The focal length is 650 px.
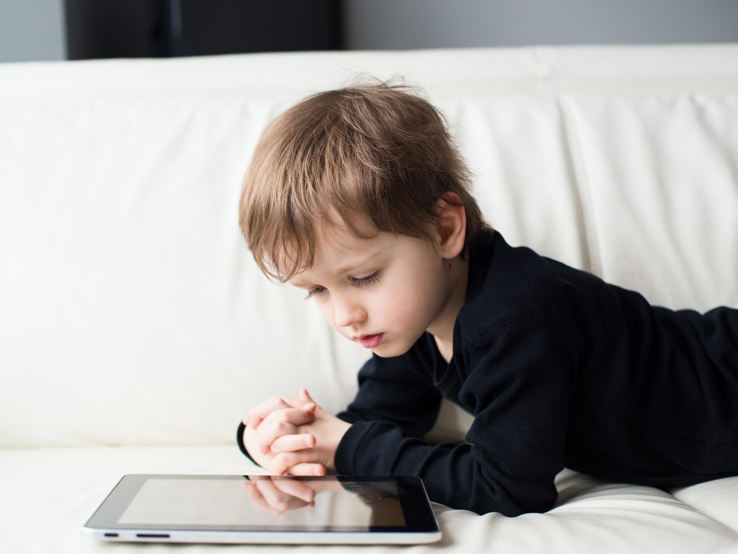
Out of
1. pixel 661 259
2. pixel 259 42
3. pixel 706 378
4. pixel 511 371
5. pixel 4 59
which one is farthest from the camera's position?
pixel 259 42

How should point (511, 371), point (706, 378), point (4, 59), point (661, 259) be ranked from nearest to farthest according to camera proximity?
1. point (511, 371)
2. point (706, 378)
3. point (661, 259)
4. point (4, 59)

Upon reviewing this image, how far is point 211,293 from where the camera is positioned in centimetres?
89

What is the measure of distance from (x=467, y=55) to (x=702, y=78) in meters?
0.36

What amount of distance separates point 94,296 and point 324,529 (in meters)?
0.51

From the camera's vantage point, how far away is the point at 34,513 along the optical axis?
2.00 ft

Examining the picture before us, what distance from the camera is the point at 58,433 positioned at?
0.88m

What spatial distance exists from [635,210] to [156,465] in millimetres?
725

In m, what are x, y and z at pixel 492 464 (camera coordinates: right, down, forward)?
(0.12, 0.19, 0.65)

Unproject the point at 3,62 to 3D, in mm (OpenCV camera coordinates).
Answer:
(-845, -496, 1497)

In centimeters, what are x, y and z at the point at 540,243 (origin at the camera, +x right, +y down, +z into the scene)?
(24, -5, 92)

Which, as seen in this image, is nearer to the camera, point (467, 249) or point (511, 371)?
point (511, 371)

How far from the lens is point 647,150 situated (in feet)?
3.14

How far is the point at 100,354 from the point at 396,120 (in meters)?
0.50

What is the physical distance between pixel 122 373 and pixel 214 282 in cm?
17

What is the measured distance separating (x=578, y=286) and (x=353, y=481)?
1.06 feet

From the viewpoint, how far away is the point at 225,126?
96 cm

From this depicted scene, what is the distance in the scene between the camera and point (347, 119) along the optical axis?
0.69 meters

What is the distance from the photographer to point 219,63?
102 cm

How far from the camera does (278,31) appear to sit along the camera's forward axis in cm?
178

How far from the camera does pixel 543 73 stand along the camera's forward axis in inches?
40.1

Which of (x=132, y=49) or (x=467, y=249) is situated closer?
(x=467, y=249)

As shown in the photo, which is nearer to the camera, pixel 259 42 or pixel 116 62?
pixel 116 62
